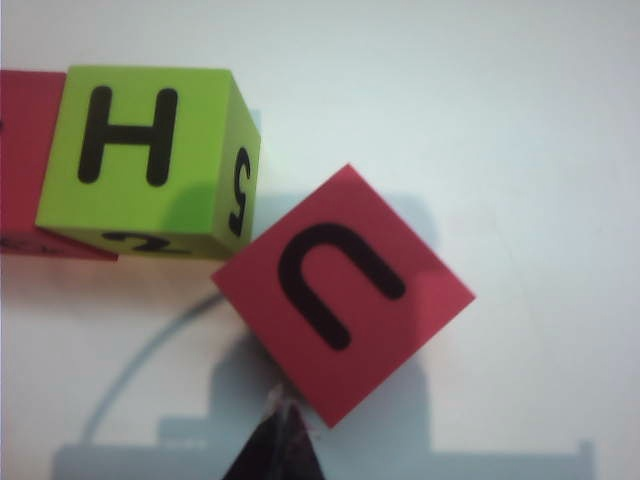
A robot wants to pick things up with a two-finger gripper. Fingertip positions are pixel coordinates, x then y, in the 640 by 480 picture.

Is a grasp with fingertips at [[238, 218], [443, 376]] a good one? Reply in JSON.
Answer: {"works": false, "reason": "blocked"}

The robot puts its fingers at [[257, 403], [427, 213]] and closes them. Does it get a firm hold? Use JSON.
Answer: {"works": true}

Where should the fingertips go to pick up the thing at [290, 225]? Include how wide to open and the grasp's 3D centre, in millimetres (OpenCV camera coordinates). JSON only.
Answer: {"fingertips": [[253, 374], [423, 225]], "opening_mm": 72, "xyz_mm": [5, 19, 146]}

